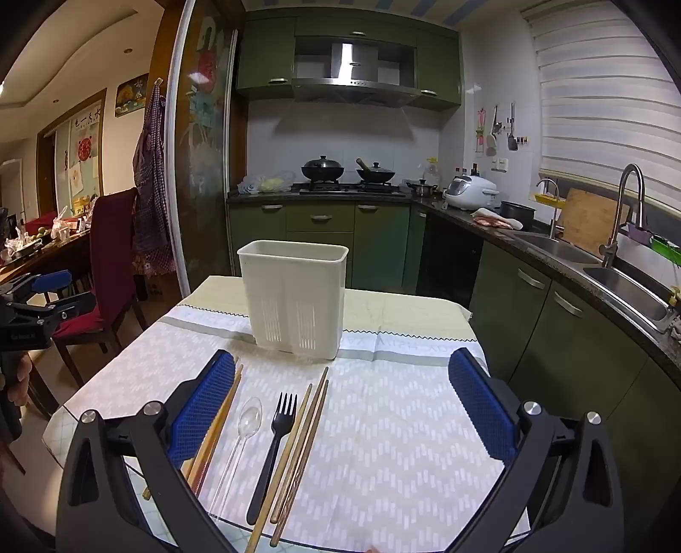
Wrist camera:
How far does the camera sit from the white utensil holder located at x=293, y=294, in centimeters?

Its depth is about 33.6 cm.

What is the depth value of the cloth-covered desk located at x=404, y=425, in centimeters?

It's about 26.9 cm away.

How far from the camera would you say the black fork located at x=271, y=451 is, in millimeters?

Around 232 mm.

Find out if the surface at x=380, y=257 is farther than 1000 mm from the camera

yep

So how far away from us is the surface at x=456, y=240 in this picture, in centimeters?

The depth is 117.6 cm.

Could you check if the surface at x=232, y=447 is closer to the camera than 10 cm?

nope

